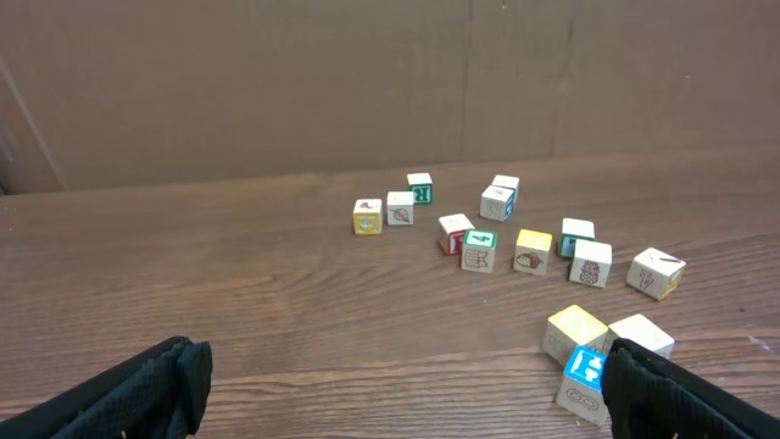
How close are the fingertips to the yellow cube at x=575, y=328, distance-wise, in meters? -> It measures 0.230 m.
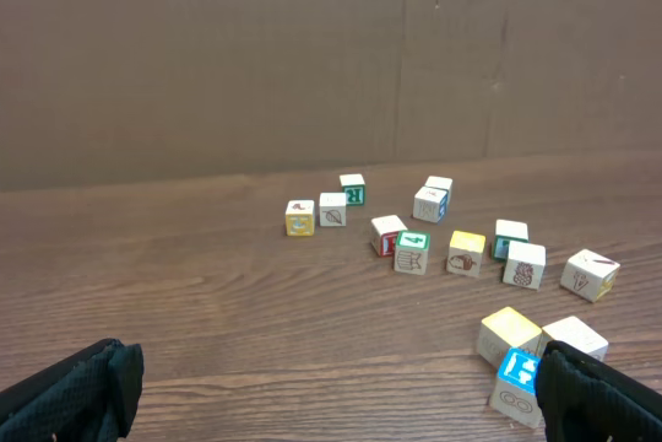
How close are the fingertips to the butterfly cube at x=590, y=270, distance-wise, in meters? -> It measures 0.330 m.
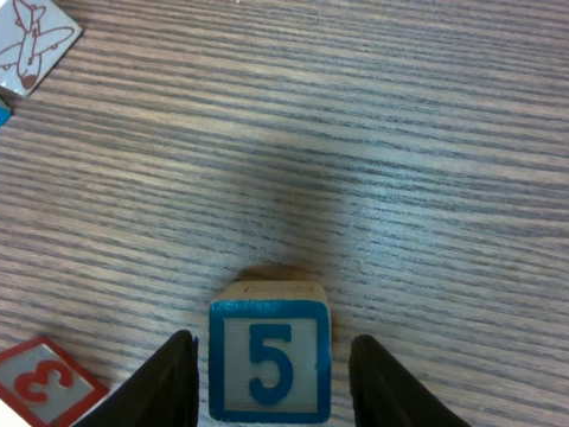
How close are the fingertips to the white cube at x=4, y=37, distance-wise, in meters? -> It measures 0.117 m.
